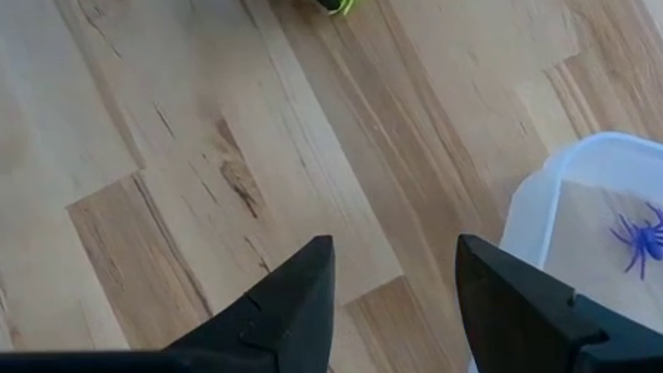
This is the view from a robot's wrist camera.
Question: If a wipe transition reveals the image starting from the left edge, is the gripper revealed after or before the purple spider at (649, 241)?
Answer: Before.

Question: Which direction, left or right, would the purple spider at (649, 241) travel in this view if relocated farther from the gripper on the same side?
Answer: Right.

